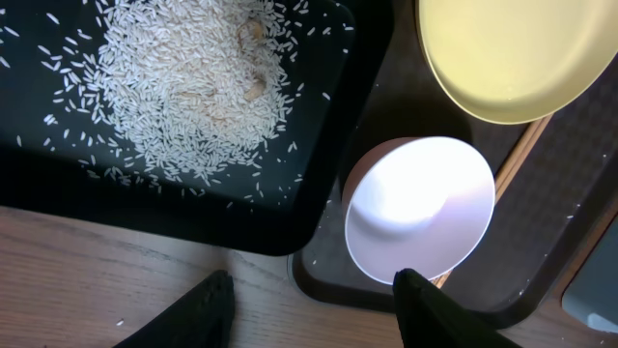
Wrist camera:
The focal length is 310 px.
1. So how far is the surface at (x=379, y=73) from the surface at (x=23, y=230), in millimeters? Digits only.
280
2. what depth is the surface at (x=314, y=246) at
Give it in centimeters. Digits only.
27.4
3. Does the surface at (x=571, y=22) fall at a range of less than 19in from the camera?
Yes
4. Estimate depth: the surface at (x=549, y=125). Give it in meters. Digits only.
0.283
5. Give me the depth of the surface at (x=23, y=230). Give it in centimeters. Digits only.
21.9
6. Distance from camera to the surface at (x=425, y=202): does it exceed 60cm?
No
